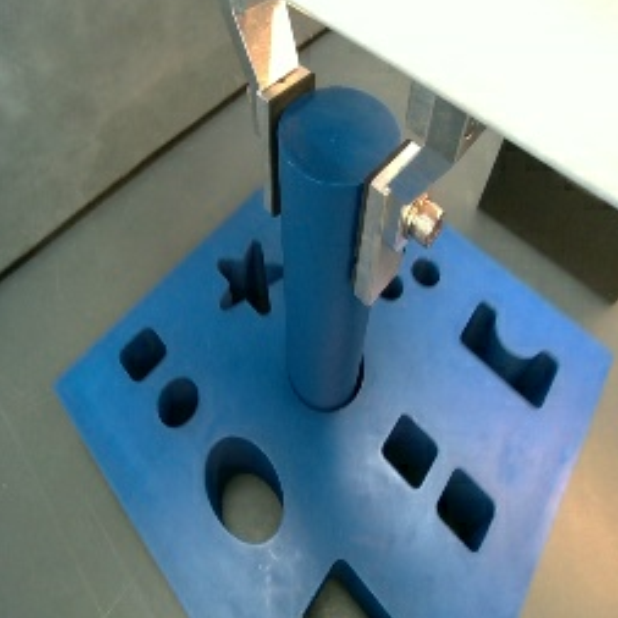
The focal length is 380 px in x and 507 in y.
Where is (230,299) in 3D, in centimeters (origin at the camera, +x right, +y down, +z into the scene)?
(-5.0, -0.5, 24.4)

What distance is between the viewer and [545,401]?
0.677 ft

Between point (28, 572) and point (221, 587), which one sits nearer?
point (221, 587)

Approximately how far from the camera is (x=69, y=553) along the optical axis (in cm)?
21.6

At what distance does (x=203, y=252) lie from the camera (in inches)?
9.81

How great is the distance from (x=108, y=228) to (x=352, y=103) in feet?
0.89

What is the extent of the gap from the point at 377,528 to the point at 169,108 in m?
0.34

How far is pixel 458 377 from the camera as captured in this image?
0.696 ft

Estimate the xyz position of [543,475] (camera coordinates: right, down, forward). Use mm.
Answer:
(116, 62, 189)

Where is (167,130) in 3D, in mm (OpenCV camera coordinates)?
(-139, -131, 370)

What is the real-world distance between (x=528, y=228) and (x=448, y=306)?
5.20 inches

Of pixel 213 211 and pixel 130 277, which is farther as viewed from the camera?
pixel 213 211

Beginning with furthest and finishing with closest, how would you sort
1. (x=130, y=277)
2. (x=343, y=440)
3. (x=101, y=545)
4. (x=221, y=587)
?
1. (x=130, y=277)
2. (x=101, y=545)
3. (x=343, y=440)
4. (x=221, y=587)

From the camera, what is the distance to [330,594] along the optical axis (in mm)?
203

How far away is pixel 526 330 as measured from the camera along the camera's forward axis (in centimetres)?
22.6

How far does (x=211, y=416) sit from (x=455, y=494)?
0.14m

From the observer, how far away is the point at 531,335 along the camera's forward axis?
0.22m

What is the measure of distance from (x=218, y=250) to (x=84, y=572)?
16.1 cm

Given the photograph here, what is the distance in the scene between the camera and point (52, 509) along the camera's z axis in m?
0.23

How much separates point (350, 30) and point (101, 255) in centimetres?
29.1

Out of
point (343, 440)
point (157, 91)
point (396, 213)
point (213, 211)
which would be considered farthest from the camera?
point (157, 91)

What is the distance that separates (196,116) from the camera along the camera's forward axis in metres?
0.39

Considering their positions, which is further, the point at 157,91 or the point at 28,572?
the point at 157,91
